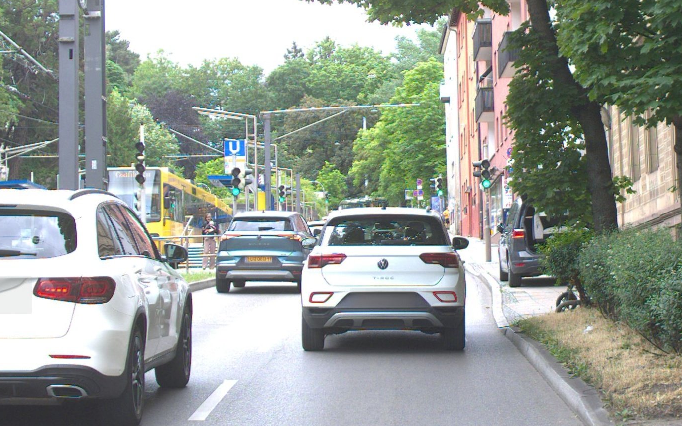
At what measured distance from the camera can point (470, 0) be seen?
858 inches

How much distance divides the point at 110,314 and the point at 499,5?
12183 mm

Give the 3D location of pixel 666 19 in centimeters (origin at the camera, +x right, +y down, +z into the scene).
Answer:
(220, -130, 1147)

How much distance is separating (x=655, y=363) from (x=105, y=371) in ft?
17.5

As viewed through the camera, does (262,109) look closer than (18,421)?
No

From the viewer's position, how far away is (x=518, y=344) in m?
19.1

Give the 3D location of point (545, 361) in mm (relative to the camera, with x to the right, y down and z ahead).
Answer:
(2036, 1467, 16896)

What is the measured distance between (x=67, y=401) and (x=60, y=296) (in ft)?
2.06

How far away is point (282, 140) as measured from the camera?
6422cm

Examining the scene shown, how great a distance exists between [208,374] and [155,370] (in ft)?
11.1

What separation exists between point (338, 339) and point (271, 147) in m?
39.9

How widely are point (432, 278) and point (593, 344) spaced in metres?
1.90

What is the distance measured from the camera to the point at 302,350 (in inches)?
725

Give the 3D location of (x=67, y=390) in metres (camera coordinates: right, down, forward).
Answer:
(-1.63, 1.05, 10.20)

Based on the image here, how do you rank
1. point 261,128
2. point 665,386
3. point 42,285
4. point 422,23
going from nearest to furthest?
1. point 42,285
2. point 665,386
3. point 422,23
4. point 261,128

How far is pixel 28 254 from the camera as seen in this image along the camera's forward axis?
1025 centimetres

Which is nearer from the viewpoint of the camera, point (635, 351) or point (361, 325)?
point (635, 351)

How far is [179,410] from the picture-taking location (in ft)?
42.5

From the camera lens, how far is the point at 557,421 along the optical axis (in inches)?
489

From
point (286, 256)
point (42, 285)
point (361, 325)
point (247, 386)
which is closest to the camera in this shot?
point (42, 285)

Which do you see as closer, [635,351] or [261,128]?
[635,351]

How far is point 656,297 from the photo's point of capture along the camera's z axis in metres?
13.7

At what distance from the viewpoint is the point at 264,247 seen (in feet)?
103
